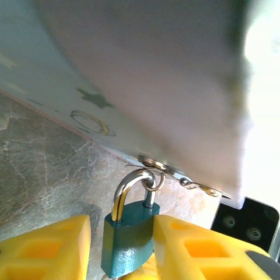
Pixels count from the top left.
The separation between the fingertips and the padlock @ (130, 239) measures 0.6 centimeters.
